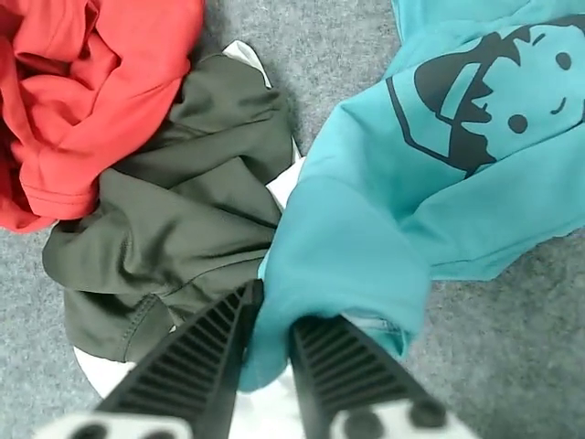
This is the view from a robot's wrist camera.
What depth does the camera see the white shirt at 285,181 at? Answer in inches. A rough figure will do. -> 10 in
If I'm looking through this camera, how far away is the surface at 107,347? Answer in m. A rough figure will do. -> 0.23 m
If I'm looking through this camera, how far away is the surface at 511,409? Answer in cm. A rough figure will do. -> 24 cm
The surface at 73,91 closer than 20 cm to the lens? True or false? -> false
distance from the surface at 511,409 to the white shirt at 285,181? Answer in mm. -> 188 mm
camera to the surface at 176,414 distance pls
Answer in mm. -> 79 mm
